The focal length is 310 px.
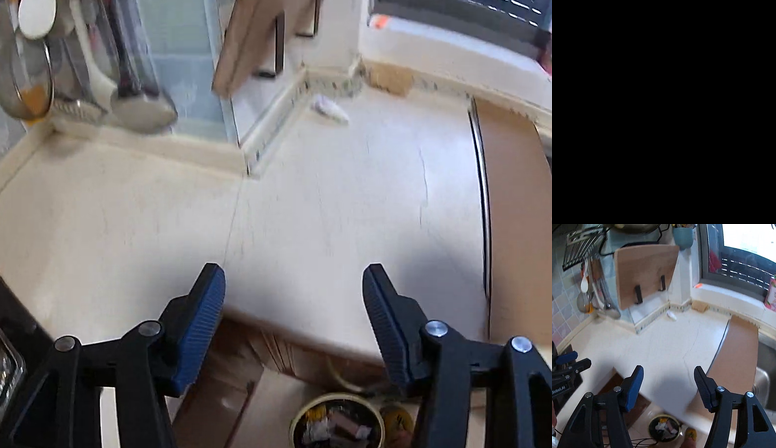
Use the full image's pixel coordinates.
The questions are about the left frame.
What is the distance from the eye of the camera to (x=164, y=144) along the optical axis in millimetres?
461

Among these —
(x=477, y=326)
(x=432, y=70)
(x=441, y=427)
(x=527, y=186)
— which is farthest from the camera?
(x=432, y=70)

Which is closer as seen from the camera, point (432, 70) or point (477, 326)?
point (477, 326)

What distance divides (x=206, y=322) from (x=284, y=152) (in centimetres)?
40.7

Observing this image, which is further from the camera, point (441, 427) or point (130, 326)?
point (130, 326)

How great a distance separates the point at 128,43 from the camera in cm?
31.9

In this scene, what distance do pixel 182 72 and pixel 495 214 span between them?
47.6 centimetres

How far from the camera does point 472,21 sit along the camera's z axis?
51.3 centimetres

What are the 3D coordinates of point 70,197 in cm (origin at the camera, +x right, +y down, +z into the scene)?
(-37.2, -3.7, 46.6)

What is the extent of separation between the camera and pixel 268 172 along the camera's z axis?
17.71 inches

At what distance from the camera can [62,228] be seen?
42.6 centimetres

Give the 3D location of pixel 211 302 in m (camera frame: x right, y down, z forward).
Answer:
(-0.023, 0.027, 0.103)

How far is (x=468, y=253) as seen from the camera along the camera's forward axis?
0.340 metres

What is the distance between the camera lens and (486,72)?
1.632 feet

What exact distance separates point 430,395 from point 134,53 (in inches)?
17.35

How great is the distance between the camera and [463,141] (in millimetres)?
473

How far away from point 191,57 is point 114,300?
1.027 ft

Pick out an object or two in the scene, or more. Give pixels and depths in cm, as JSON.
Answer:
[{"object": "round trash bin", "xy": [336, 429], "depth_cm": 79.9}, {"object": "smooth cream countertop", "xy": [328, 198], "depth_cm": 41.3}, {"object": "small white scrap", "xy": [330, 107], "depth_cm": 50.8}]
